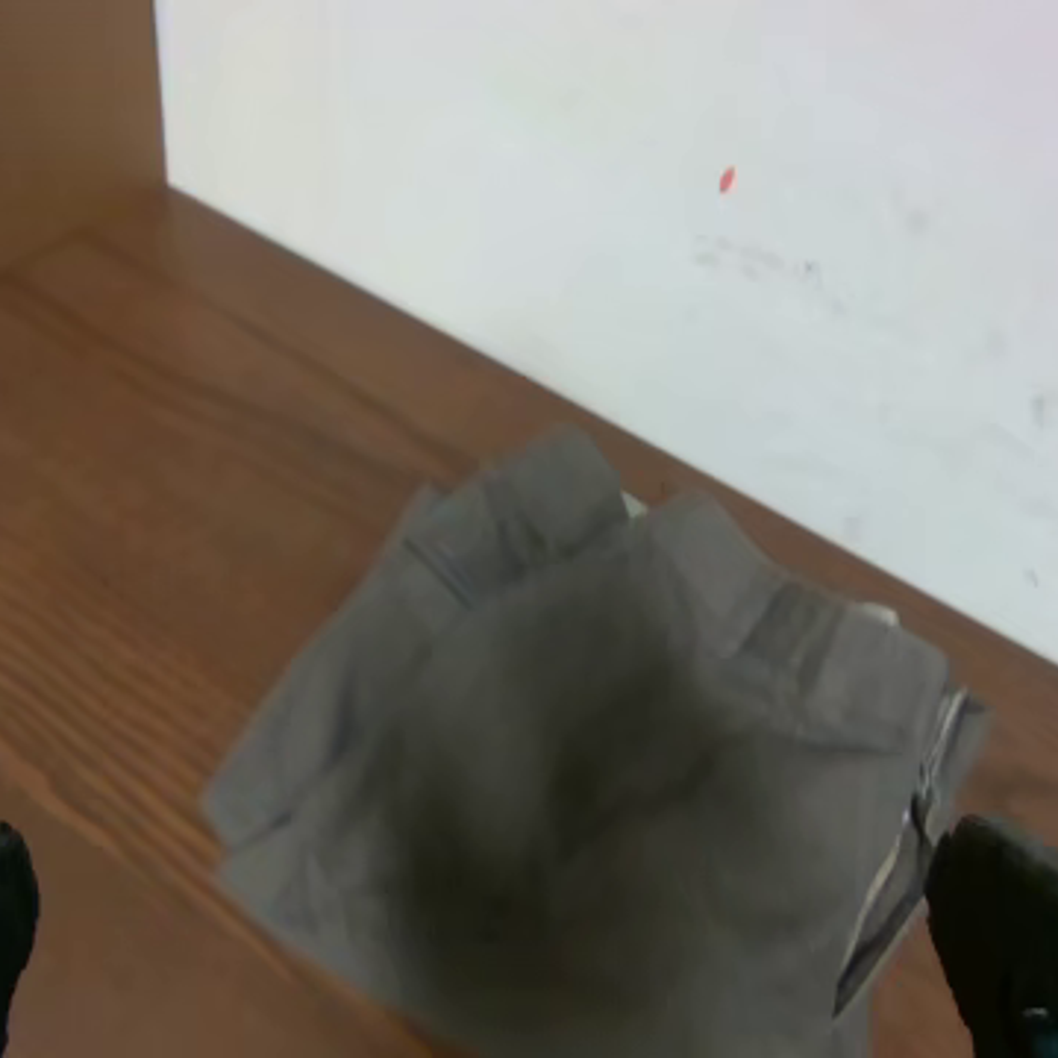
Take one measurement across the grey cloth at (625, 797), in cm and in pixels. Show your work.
True span ~ 25.1 cm
Endpoints: (334, 623), (885, 954)
Apparent span = sqrt((885 - 334)**2 + (954 - 623)**2) = 643 px
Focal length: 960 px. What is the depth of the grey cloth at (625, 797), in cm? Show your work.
Depth = focal length * true span / apparent span = 960 * 25.1 / 643 = 37.5 cm
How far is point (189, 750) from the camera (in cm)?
40.5
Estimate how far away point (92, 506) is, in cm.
47.3
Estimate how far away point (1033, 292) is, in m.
0.417
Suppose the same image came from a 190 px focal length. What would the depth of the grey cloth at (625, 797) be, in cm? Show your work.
Depth = focal length * true span / apparent span = 190 * 25.1 / 643 = 7.4 cm
